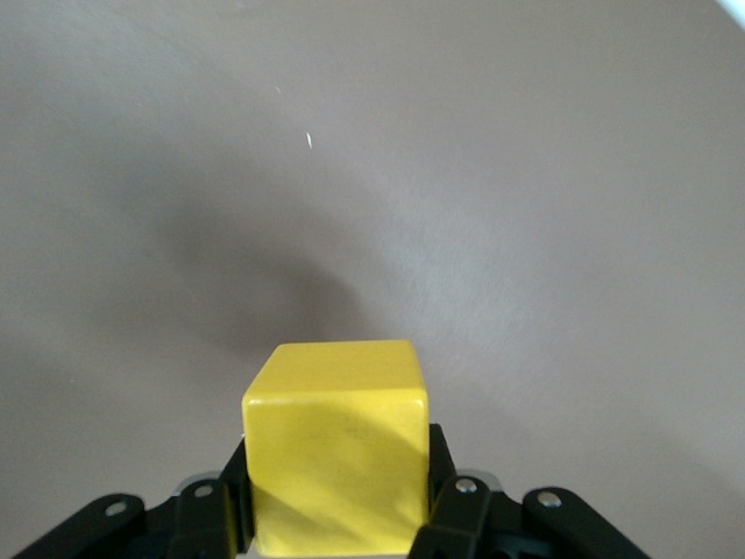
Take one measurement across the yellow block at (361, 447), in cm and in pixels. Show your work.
Actual size ≈ 4.8 cm
Endpoints: (247, 451), (427, 446)
Size in the image = sqrt((427 - 247)^2 + (451 - 446)^2) = 180 px
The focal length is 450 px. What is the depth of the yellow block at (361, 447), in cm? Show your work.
Distance = focal length * actual size / size in the image = 450 * 4.8 / 180 = 12.0 cm
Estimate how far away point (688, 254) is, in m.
0.26
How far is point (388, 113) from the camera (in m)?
0.24
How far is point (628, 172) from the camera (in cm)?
25.3
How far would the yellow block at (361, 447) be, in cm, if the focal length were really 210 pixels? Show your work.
Distance = focal length * actual size / size in the image = 210 * 4.8 / 180 = 5.6 cm
